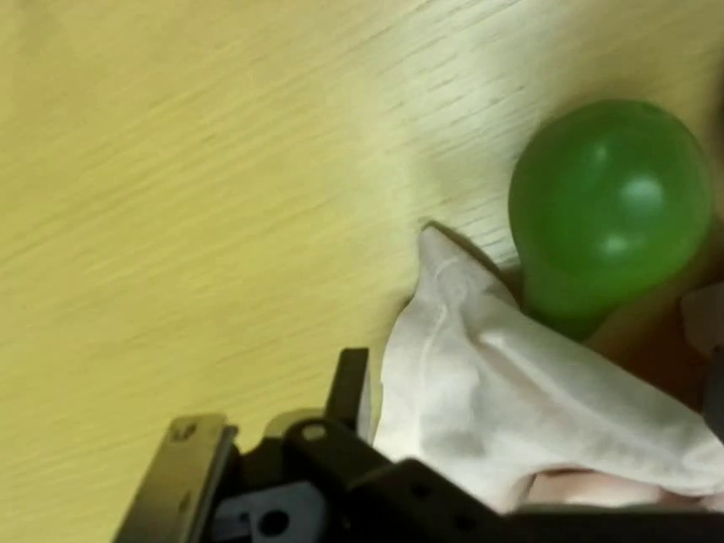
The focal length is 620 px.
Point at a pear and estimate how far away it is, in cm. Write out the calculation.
Position in the image: (611, 204)
Edges: (542, 128), (655, 287)
Size in pixels = sqrt((655 - 542)^2 + (287 - 128)^2) = 195 px
Actual size ≈ 6.5 cm
Distance from the camera = focal length * actual size / size in pixels = 620 * 6.5 / 195 = 20.7 cm
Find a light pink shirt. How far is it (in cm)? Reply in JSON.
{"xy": [483, 381], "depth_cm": 24.8}
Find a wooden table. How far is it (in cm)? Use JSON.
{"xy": [145, 212], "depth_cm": 28.6}
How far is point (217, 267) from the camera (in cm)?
29.0
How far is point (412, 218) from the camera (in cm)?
26.6
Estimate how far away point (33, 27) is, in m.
0.26
